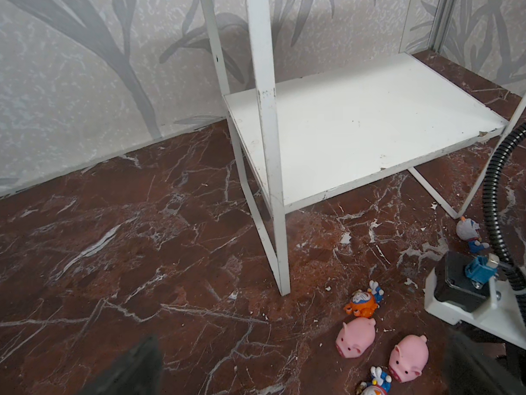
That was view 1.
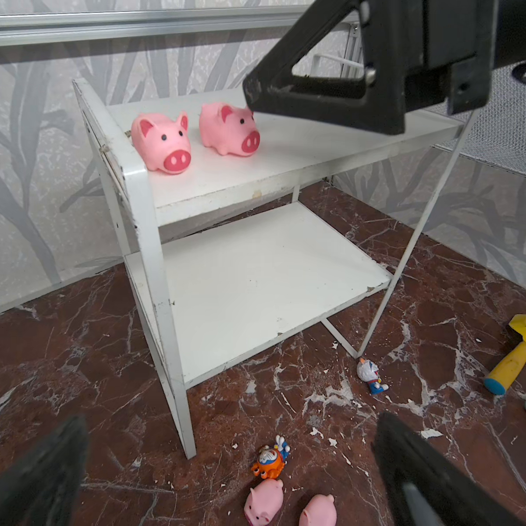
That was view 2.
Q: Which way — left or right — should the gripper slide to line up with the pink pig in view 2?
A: left
